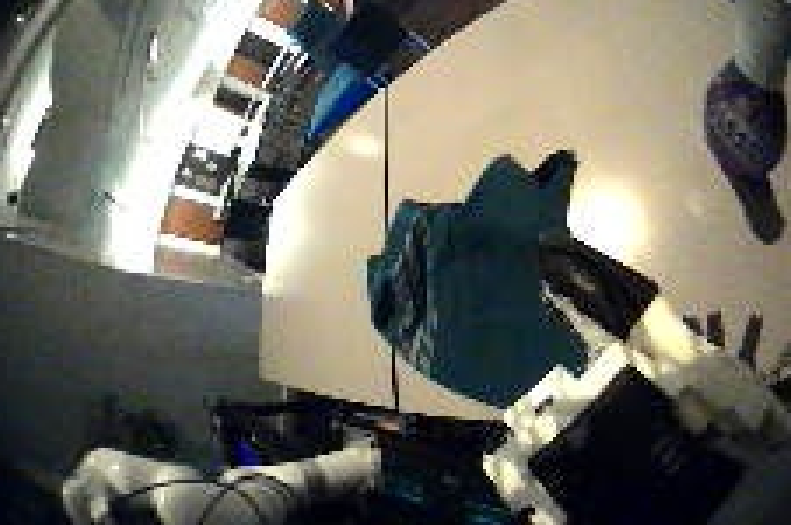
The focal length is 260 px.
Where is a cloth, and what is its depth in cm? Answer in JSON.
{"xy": [456, 288], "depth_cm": 35.4}
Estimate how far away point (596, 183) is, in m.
0.299
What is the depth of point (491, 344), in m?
0.332
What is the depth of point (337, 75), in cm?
197.8
